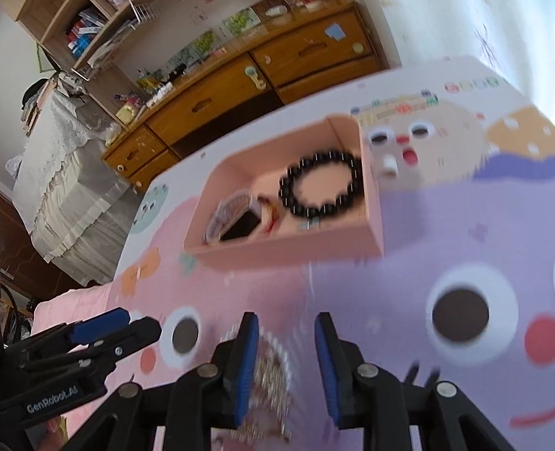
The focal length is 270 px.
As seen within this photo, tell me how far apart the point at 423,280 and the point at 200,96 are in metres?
0.886

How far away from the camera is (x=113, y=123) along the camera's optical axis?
3.227 feet

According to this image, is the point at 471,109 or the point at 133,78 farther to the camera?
the point at 133,78

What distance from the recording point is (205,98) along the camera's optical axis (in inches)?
32.21

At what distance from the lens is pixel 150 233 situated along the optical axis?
409mm

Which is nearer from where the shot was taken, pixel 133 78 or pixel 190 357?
pixel 190 357

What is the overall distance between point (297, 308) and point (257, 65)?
77.1 cm

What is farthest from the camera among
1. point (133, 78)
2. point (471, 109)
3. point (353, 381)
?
point (133, 78)

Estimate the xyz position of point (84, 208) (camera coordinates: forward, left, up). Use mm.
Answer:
(1163, 1048, 120)

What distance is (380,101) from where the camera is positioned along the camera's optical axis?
0.296 metres

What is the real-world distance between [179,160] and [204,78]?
0.399 m

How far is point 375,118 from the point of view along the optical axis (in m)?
0.281

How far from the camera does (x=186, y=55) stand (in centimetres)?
112.7

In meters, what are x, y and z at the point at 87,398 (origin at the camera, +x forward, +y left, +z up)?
(0.087, 0.098, -0.083)

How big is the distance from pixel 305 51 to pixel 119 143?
824mm

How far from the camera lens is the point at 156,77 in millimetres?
1212

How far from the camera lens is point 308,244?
0.619 feet

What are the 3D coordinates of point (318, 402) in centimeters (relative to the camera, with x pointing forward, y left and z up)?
(14.8, -2.7, -11.8)

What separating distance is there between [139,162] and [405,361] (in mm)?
1207

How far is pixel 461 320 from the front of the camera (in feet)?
0.429

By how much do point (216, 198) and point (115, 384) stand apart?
0.936ft

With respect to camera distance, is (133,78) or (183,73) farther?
(133,78)

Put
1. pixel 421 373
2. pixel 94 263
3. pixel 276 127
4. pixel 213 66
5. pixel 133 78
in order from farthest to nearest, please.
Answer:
pixel 94 263 > pixel 133 78 > pixel 213 66 > pixel 276 127 > pixel 421 373
